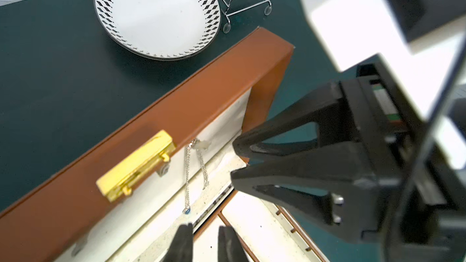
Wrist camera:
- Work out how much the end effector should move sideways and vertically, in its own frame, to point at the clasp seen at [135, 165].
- left 2.9 centimeters / up 2.9 centimeters
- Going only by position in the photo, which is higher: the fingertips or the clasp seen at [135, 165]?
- the clasp seen at [135, 165]
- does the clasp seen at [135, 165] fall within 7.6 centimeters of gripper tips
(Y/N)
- Y
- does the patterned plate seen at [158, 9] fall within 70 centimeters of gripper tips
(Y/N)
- Y
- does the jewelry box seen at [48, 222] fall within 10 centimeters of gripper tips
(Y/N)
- Y
